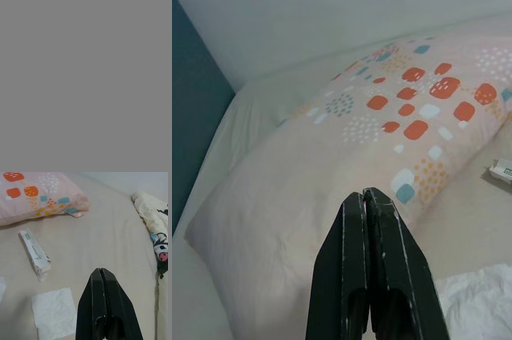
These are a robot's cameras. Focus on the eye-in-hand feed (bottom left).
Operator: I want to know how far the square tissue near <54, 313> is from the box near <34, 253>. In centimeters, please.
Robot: About 15.3 cm, straight-line.
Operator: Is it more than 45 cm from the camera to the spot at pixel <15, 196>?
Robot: Nope.
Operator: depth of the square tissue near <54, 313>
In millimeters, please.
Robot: It's about 326 mm away.
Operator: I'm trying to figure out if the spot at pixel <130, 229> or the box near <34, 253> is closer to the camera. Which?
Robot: The box near <34, 253>.
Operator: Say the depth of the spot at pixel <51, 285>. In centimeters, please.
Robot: 35.6 cm, roughly.
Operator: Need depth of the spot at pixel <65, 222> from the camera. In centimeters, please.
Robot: It's about 49.2 cm away.
